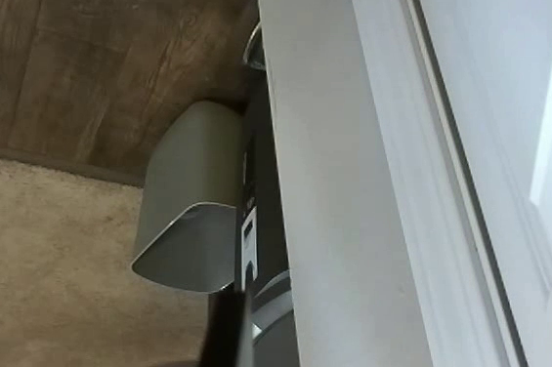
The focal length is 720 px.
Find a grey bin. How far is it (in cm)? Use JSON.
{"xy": [189, 228], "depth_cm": 123.8}
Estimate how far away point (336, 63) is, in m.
0.776
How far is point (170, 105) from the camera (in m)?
1.380
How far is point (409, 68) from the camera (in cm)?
63.7
